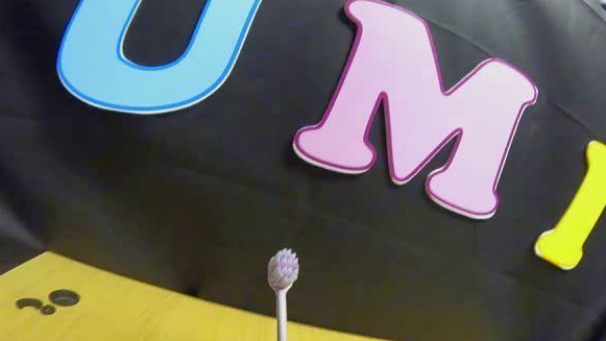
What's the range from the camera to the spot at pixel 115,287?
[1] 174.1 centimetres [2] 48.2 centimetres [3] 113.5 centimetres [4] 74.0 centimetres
[2] 48.2 centimetres
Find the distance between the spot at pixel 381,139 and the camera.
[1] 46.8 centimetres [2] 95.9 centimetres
[1] 46.8 centimetres
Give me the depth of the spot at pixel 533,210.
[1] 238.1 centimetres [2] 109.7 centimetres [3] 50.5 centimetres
[3] 50.5 centimetres
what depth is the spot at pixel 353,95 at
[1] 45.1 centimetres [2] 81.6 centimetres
[1] 45.1 centimetres
